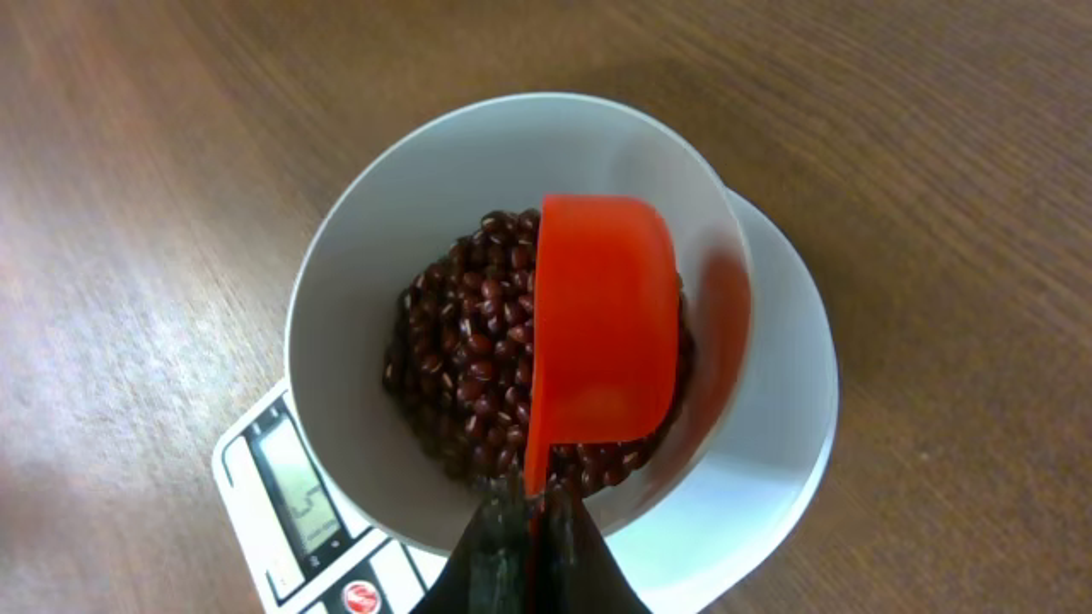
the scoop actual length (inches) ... 2.0
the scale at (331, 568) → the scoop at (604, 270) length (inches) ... 6.2
